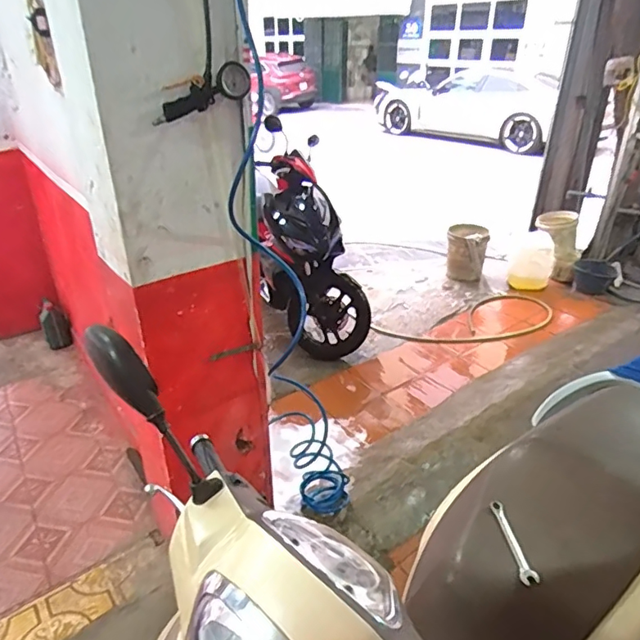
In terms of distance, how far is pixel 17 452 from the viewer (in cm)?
224.6

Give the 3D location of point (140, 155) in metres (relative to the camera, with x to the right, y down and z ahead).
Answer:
(-0.378, -0.345, 1.086)

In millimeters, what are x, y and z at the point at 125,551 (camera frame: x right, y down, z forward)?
(-679, 808, 1804)

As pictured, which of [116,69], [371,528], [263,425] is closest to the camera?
[116,69]

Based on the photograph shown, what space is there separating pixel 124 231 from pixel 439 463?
1.58 meters

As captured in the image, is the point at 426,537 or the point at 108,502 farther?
the point at 108,502

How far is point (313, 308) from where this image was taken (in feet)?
9.56

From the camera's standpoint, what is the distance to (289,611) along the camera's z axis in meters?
0.57

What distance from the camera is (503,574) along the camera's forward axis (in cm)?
89.6

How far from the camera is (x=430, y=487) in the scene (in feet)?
6.80

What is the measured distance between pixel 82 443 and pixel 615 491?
81.59 inches

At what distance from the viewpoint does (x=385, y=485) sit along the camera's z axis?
2.02 metres

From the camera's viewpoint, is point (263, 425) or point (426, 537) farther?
point (263, 425)

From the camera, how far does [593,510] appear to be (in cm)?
99.5

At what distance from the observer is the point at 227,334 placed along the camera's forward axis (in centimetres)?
143.6

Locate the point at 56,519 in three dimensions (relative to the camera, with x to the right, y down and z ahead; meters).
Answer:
(-0.976, 0.739, 1.914)

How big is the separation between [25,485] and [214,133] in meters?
1.69

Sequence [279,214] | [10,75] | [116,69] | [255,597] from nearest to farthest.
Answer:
[255,597] → [116,69] → [10,75] → [279,214]

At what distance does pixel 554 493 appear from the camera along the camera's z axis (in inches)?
40.81

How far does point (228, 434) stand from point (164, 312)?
472 millimetres

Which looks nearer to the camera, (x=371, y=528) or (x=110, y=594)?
(x=110, y=594)

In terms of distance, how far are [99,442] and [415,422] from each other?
1434mm

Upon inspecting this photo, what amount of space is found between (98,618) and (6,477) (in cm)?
83.9
